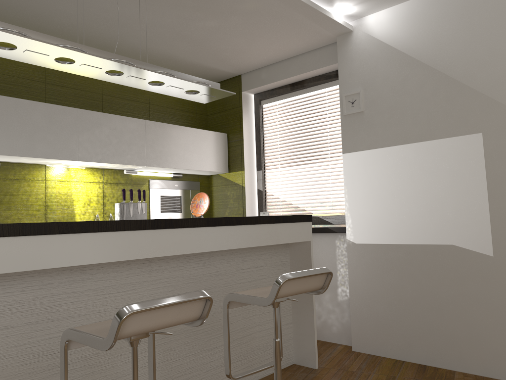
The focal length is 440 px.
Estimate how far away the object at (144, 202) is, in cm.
417.1
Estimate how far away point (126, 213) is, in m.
4.05
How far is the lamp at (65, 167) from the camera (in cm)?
378.9
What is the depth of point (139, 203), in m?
4.13
